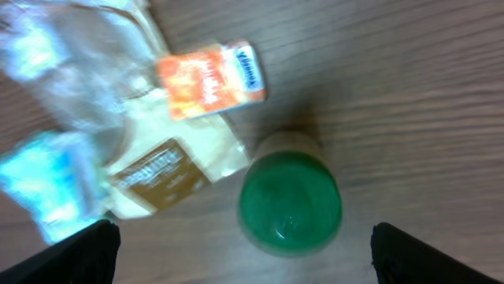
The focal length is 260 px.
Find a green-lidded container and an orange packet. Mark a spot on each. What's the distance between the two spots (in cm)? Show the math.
Green-lidded container: pixel (289, 211), depth: about 16.5 cm
Orange packet: pixel (210, 77), depth: about 20.4 cm
Gap across the image: about 11.2 cm
Depth gap = 20.4 - 16.5 = 3.9 cm
Straight-line distance = sqrt(gap across the image^2 + depth gap^2) = sqrt(11.2^2 + 3.9^2) = 11.9 cm
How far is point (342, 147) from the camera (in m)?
0.23
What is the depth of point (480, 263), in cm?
24.2
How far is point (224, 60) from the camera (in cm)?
20.2
